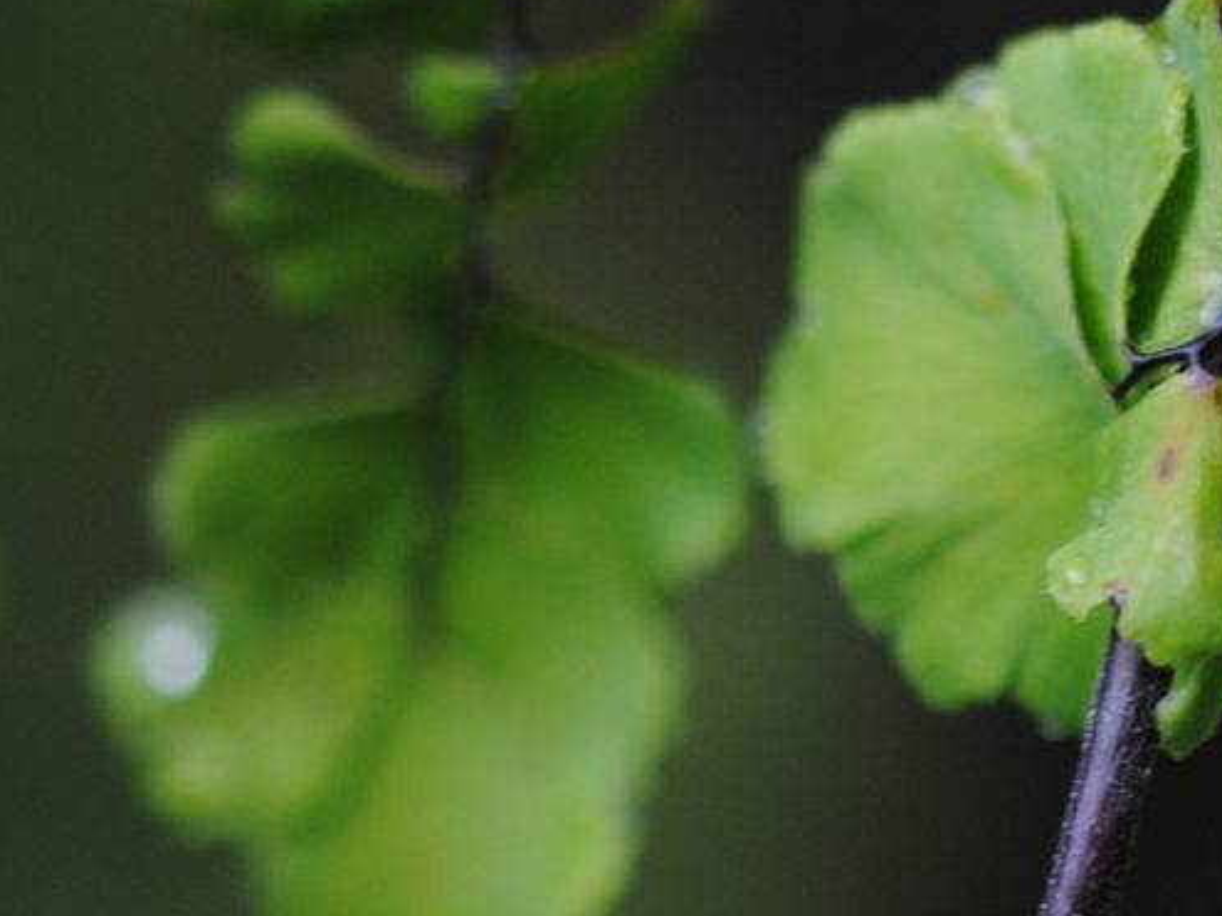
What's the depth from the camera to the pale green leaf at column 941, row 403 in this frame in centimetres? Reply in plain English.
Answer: About 10.8 centimetres from the camera.
